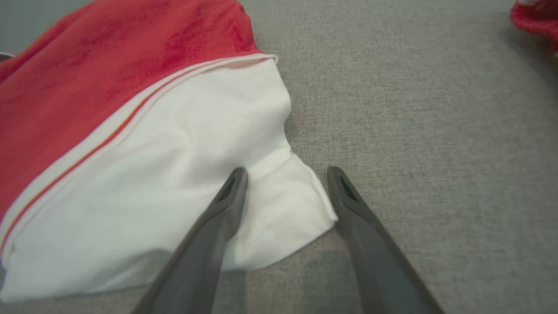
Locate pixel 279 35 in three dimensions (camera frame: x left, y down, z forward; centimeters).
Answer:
(-0.2, -8.9, 15.8)

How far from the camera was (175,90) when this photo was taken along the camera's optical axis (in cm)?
10.4

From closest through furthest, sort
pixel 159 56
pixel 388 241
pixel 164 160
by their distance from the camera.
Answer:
pixel 388 241
pixel 164 160
pixel 159 56

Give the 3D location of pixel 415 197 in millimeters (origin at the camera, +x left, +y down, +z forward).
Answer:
(-57, 17, 87)

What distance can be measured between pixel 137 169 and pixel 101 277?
0.04 meters

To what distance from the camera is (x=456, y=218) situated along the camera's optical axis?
81mm

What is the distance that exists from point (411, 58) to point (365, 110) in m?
0.05

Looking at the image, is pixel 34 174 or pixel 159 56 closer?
pixel 34 174

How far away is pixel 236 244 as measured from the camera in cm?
8.4

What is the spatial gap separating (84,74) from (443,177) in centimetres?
17.6

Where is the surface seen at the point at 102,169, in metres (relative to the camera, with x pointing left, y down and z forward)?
(0.070, 0.005, 0.085)

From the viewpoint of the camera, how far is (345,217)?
7.8cm

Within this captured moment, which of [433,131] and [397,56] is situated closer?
[433,131]

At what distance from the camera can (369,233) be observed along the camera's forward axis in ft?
0.23

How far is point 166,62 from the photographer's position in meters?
0.12

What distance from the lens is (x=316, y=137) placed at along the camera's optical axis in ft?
0.35

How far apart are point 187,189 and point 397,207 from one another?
0.09 metres

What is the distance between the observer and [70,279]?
2.89 inches

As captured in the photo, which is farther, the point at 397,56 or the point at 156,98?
the point at 397,56

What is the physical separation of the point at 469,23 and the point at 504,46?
29 millimetres

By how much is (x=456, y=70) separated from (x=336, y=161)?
0.09 metres

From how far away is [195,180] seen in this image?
91 millimetres

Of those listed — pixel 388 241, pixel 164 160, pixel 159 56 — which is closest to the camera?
pixel 388 241
